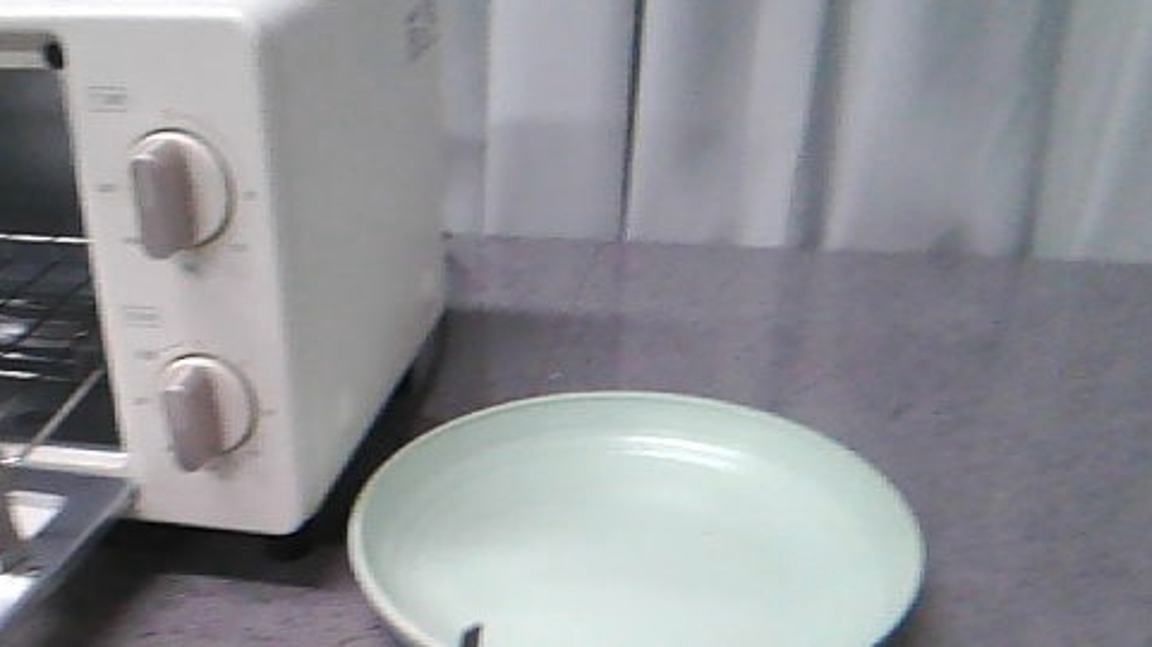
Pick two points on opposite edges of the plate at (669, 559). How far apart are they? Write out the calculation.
Real span ≈ 19.3 cm
Opposite edges: (350, 558), (923, 558)
Apparent span = 923 − 350 = 573 px
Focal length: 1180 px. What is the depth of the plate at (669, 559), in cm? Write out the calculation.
Depth = focal length × real span ÷ apparent span = 1180 × 19.3 ÷ 573 = 39.7 cm
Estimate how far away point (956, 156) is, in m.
0.680
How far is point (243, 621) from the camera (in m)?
0.421
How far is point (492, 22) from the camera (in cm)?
70.2
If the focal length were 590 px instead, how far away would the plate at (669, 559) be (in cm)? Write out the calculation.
Depth = focal length × real span ÷ apparent span = 590 × 19.3 ÷ 573 = 19.9 cm
